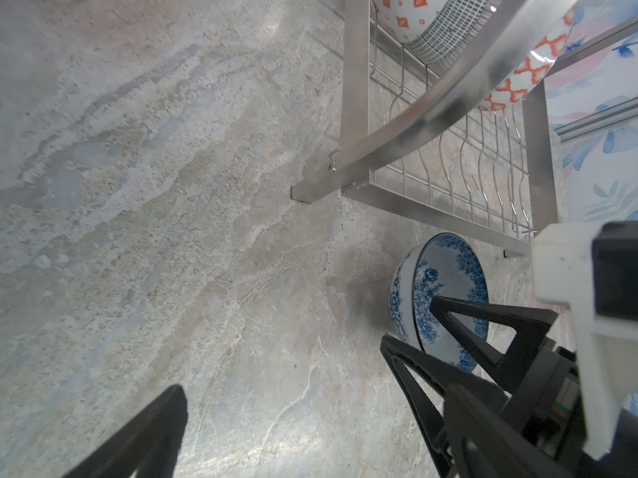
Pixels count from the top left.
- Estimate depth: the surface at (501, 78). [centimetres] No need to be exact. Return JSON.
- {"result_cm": 11}
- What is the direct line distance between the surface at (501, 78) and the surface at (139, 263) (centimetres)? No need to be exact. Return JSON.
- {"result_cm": 20}
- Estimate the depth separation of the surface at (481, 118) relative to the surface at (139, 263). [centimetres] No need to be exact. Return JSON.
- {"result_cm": 27}
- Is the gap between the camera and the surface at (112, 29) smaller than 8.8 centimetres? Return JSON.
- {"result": false}
